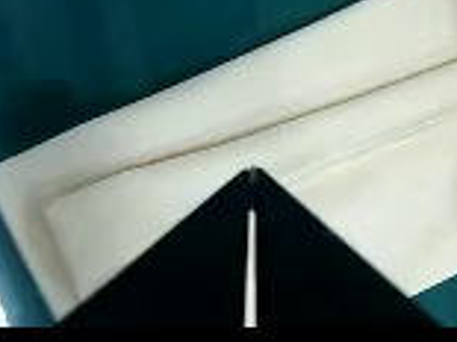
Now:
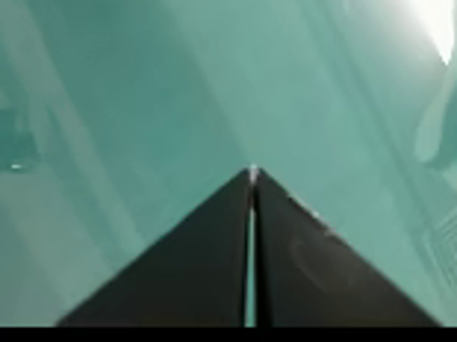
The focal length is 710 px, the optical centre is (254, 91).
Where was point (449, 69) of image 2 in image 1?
out of view
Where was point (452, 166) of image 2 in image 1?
out of view
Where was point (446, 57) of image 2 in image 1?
out of view
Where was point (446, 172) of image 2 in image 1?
out of view
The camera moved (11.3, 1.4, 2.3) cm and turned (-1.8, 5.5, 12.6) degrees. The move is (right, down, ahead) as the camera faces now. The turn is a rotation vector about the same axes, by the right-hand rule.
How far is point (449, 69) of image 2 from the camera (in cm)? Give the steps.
In image 1: out of view, so can't triangulate
Depth by eye: about 52.8 cm
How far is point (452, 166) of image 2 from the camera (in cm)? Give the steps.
In image 1: out of view, so can't triangulate
Depth by eye: about 52.7 cm
